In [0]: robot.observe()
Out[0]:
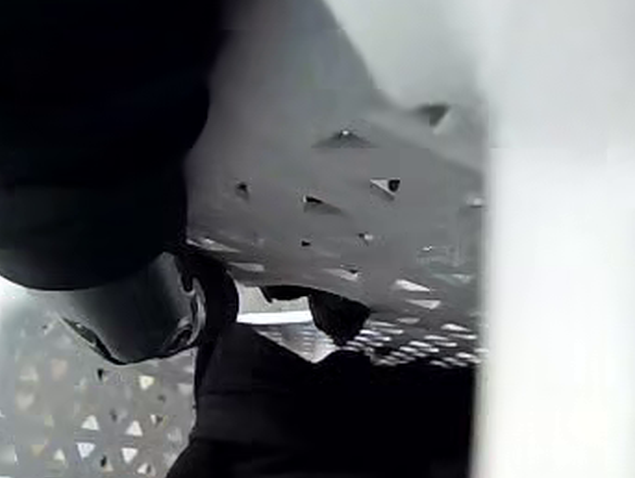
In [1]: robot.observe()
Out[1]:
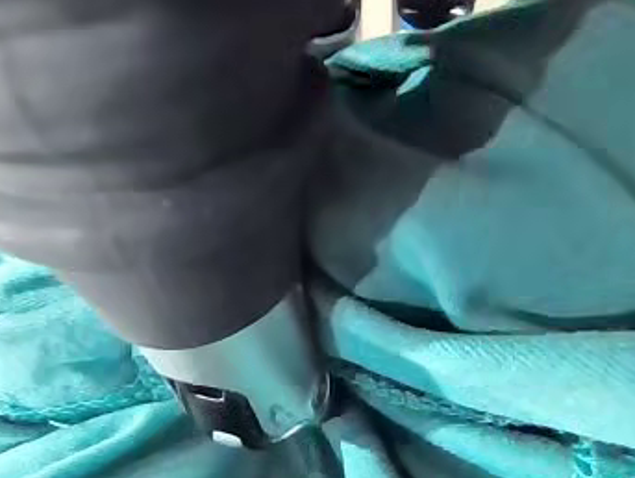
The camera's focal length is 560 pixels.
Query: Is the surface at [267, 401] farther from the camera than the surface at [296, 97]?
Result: Yes.
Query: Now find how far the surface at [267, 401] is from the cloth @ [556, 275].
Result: 0.047 m.
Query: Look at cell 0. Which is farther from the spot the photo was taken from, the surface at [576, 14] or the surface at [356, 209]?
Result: The surface at [356, 209].
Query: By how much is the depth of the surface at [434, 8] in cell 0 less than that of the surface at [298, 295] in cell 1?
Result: 0.025 m.
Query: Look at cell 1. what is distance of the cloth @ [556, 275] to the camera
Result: 0.070 m.
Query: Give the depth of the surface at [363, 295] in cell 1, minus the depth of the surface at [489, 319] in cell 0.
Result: 0.022 m.
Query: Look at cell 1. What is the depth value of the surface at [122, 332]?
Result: 0.079 m.
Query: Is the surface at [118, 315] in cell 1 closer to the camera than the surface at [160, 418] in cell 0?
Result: Yes.
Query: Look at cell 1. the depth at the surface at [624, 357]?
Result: 0.065 m.
